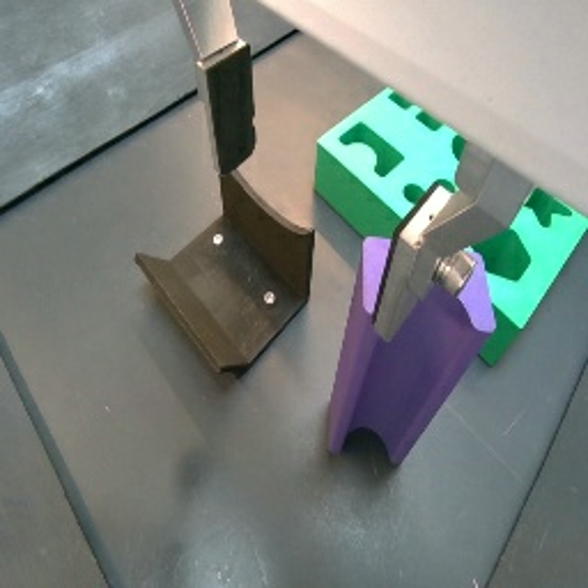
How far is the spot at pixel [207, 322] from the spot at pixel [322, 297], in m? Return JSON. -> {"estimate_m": 0.110}
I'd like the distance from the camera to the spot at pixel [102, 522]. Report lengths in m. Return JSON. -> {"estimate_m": 0.255}
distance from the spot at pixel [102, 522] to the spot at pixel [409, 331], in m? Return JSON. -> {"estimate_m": 0.235}
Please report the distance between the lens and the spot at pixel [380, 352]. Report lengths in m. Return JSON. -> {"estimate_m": 0.213}
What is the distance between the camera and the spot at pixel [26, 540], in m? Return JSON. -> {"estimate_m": 0.220}
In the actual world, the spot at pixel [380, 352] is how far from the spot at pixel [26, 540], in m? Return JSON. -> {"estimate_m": 0.234}
